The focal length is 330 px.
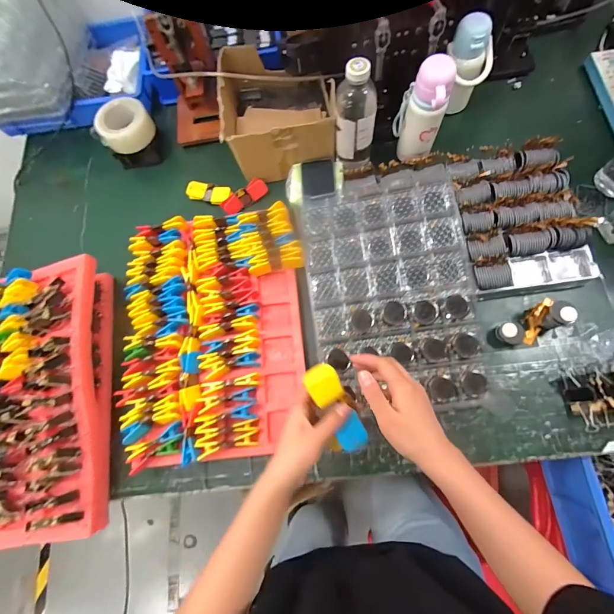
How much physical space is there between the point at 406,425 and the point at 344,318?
0.978 feet

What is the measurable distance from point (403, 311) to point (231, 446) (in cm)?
39.5

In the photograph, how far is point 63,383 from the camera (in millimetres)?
593

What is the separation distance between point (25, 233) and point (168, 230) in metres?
0.439

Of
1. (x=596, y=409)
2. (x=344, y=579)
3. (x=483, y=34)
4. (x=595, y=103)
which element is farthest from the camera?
(x=595, y=103)

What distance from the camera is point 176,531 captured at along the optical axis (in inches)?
51.22

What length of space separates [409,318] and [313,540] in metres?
0.530

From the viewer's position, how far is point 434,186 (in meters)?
0.650

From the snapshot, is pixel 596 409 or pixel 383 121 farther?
pixel 383 121

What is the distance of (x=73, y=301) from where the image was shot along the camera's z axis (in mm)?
625

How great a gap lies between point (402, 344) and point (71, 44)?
3.510ft

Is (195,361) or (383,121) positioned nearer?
(195,361)

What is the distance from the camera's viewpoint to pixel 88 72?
89.7 centimetres

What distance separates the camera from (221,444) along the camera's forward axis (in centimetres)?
57.8

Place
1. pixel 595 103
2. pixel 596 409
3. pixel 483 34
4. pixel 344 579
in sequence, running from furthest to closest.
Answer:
pixel 595 103 → pixel 483 34 → pixel 596 409 → pixel 344 579

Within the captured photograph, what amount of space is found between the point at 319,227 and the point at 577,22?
2.865 ft

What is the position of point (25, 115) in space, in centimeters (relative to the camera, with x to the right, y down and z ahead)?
(-68.2, -46.3, 80.5)

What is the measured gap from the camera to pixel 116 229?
0.878 m

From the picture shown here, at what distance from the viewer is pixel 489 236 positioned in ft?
2.065

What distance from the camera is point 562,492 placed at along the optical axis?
0.718 meters

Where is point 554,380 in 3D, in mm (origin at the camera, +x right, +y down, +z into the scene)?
(454, 135, 609)

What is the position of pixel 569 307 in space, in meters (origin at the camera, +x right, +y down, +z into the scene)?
(0.463, 0.001, 0.585)

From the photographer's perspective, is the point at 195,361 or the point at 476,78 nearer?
the point at 195,361
